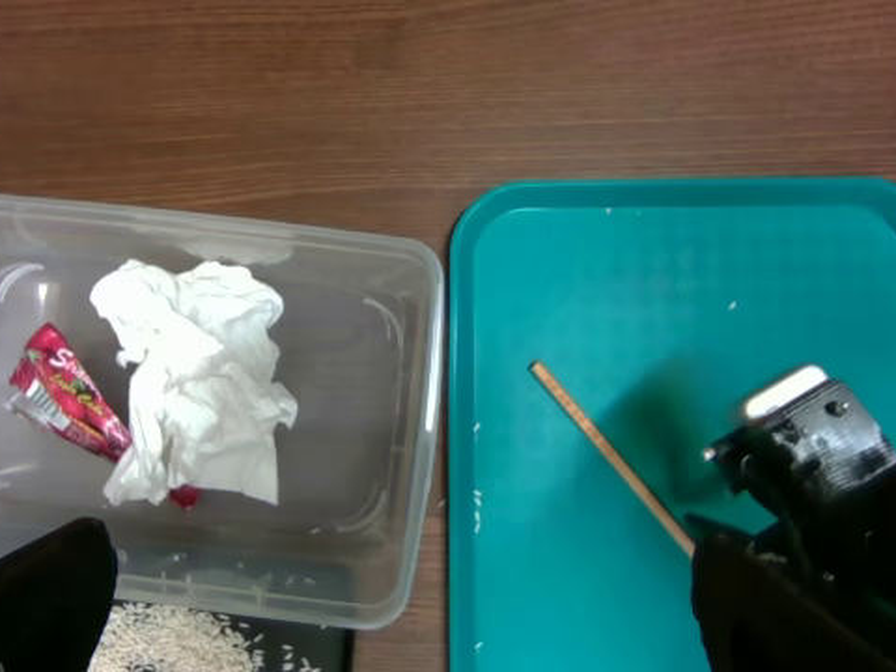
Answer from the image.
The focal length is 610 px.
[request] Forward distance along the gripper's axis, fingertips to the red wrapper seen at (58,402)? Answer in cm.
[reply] 22.9 cm.
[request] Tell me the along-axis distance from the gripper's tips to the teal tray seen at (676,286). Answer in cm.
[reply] 29.1 cm.
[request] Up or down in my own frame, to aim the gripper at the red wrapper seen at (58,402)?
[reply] Down.
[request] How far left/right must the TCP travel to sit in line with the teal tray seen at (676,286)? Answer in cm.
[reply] Right by 17.2 cm.
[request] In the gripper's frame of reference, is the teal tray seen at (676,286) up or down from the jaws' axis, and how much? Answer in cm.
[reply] Down by 6.9 cm.
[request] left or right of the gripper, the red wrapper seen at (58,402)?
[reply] Left.
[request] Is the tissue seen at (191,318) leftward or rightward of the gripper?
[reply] Left.
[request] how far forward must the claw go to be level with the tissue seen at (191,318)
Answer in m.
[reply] 0.249 m.
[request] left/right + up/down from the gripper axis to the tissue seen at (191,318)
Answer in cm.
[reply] Left by 12.5 cm, then down by 7.2 cm.
